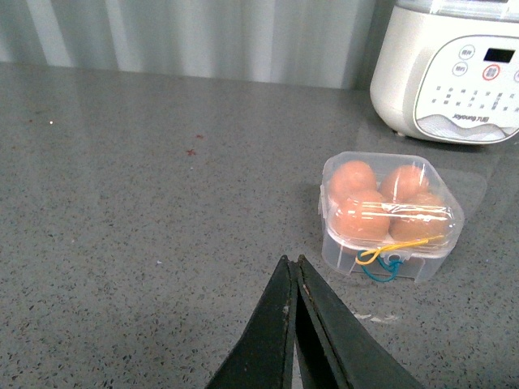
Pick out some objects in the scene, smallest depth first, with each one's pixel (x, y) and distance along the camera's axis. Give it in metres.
yellow rubber band: [375, 253]; 0.232 m
clear plastic container: [384, 216]; 0.234 m
blue rubber band: [393, 267]; 0.239 m

